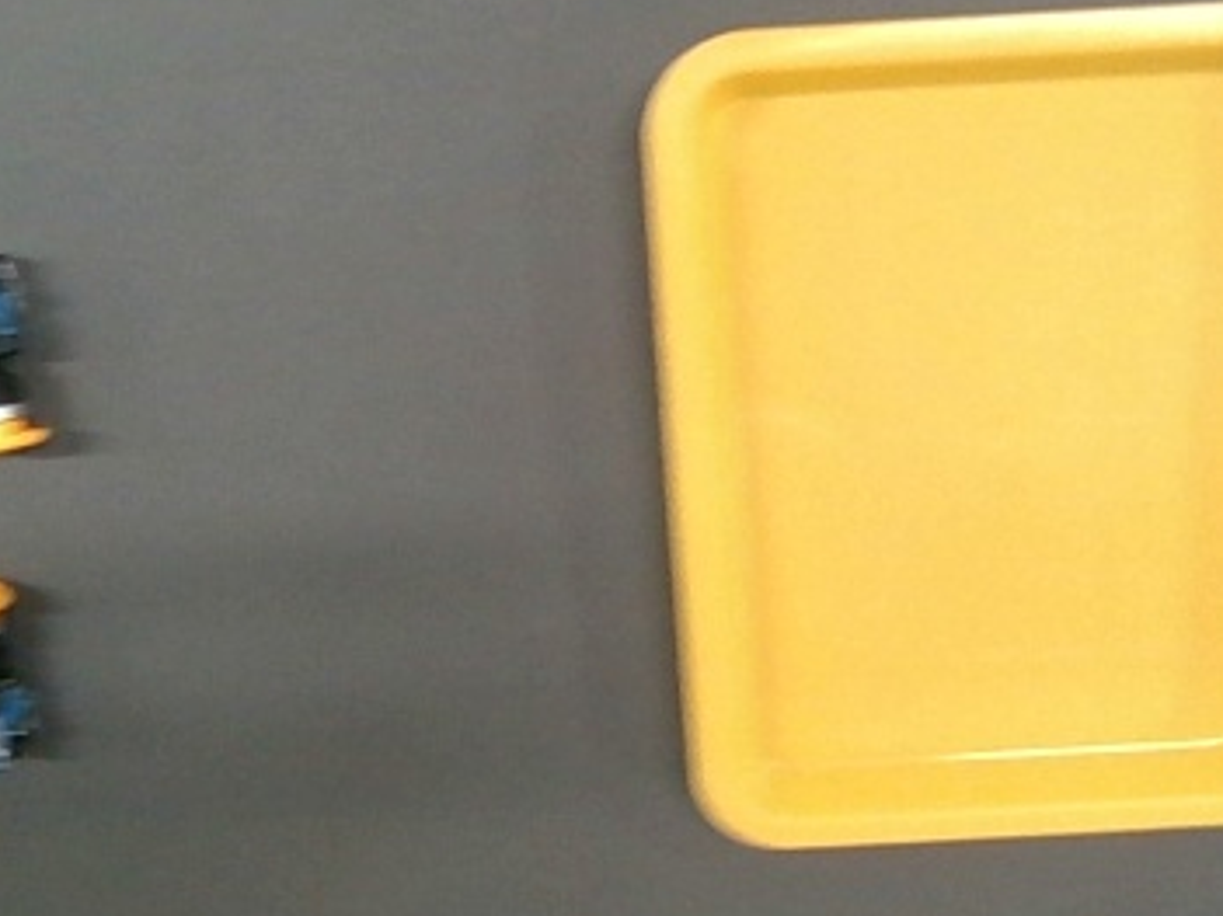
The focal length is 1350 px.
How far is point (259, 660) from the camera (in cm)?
59.4
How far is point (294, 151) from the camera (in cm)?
53.1
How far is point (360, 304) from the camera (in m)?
0.549
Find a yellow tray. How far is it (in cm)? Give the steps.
Position in the image: (1008, 416)
Edge pixels: (1002, 14), (1049, 835)
Apparent size = √((1049 - 1002)² + (835 - 14)²) = 822 px
Actual size ≈ 33.7 cm
Depth = focal length × actual size / apparent size = 1350 × 33.7 / 822 = 55.3 cm
